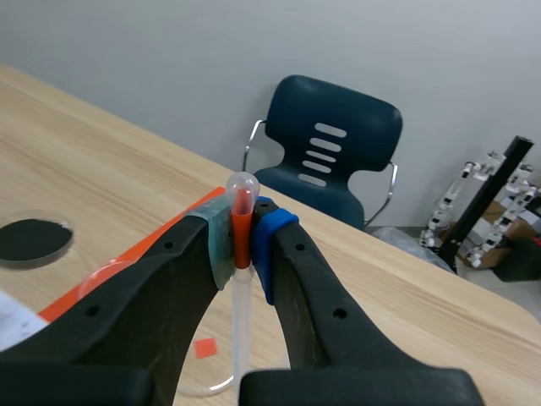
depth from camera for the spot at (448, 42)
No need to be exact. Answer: 1.21 metres.
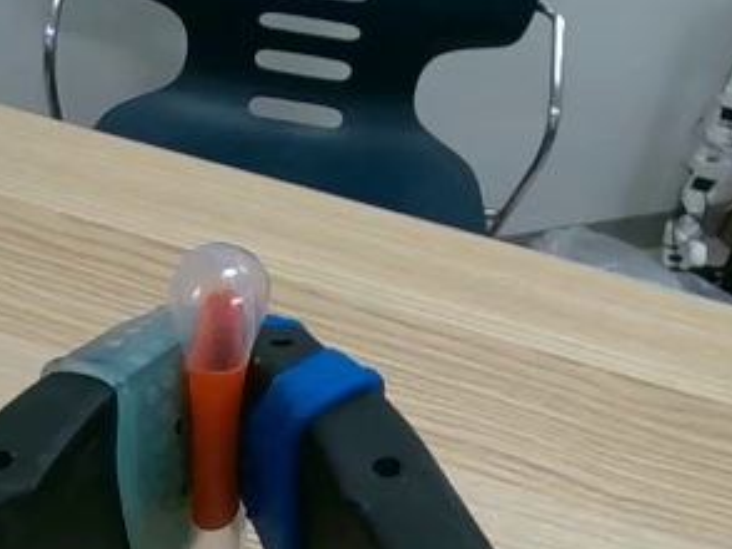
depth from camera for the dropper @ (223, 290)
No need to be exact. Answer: 0.11 metres.
